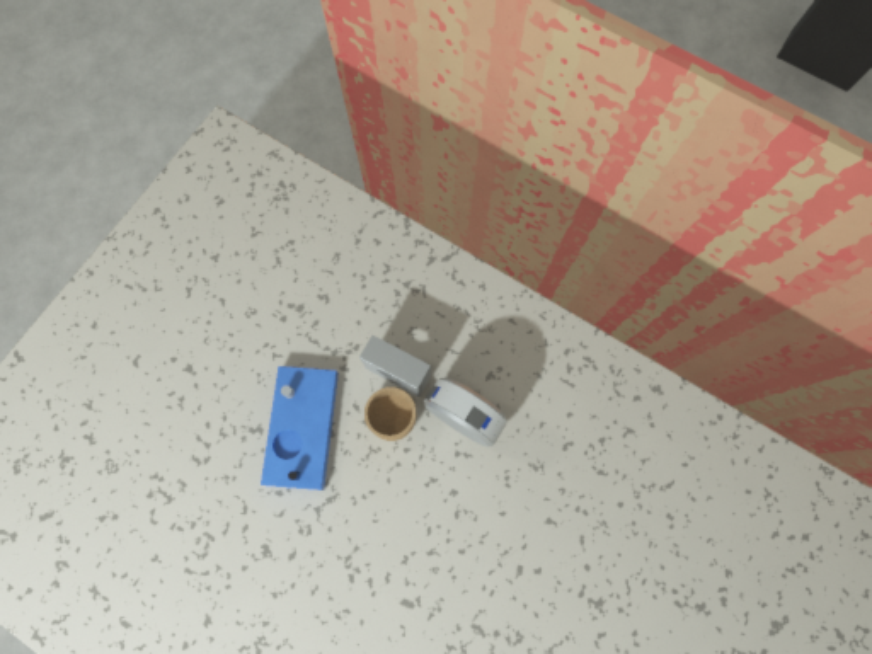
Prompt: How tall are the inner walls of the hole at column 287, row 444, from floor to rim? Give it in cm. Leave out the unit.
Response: 0.9

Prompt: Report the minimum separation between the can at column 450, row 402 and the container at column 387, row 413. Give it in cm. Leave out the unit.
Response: 1.1

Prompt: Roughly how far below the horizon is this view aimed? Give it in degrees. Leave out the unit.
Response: 75

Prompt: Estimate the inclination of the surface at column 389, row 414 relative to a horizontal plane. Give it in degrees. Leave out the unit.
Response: 0

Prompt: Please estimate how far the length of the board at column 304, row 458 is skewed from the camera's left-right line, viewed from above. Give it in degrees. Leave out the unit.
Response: 85

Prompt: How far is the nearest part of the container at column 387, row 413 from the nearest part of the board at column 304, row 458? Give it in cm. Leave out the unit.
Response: 3.8

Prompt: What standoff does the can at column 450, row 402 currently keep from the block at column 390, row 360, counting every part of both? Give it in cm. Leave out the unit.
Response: 1.1

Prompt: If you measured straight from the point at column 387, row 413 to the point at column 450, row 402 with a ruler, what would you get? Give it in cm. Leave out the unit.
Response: 10.5

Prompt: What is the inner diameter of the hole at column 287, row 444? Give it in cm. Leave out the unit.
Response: 3.2

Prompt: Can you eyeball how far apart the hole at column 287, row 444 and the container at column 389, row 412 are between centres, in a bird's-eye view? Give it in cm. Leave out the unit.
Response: 11.5

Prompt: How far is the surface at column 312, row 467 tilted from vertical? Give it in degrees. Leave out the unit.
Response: 90

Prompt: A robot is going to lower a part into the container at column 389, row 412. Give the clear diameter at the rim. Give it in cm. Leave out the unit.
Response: 4.8

